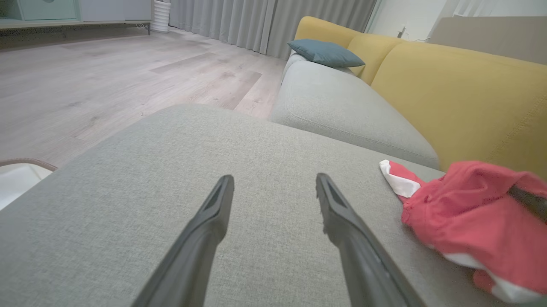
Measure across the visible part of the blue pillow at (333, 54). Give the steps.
Real span ~ 65.4 cm
Edge pixels: (289, 42), (364, 64)
Span in pixels = sqrt((364 - 289)**2 + (64 - 42)**2) = 78 px
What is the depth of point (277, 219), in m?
0.230
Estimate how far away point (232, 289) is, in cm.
16.9
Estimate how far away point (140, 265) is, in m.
0.168
